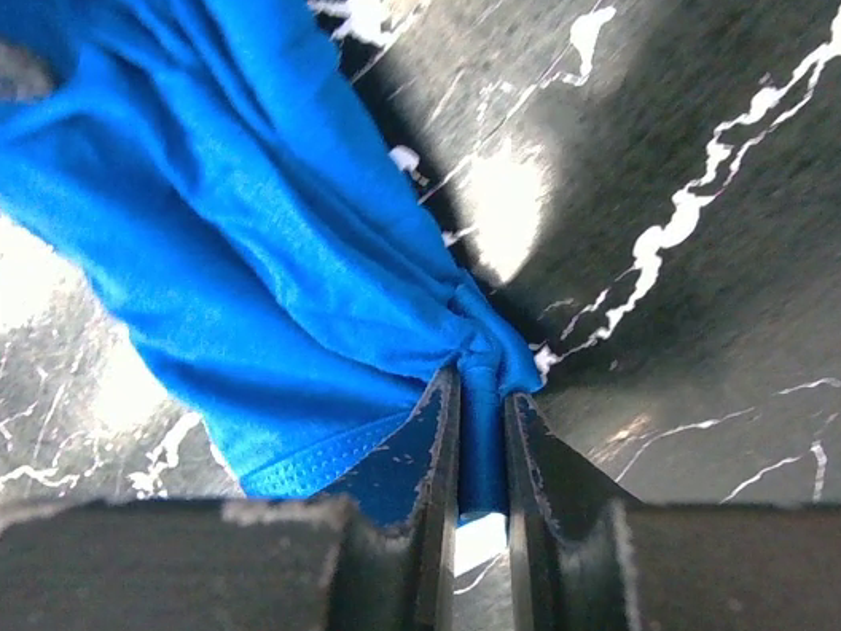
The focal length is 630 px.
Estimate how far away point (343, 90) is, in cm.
12.7
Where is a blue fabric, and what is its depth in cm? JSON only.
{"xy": [204, 163], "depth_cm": 12.8}
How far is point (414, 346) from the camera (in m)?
0.136
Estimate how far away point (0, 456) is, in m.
0.224
